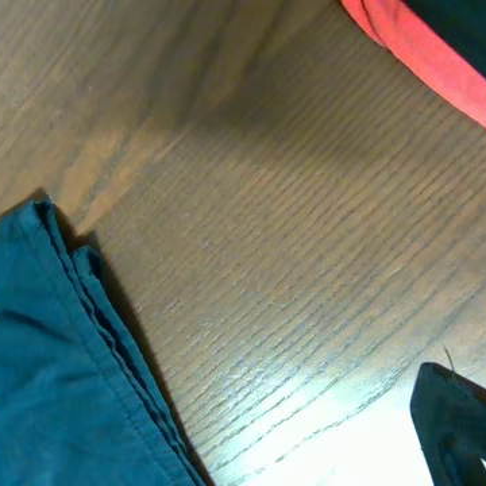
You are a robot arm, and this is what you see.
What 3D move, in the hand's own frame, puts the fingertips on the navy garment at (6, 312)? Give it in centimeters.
Left 11.1 cm, down 7.4 cm and forward 14.4 cm.
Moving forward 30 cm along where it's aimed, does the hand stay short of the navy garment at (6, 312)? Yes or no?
No.
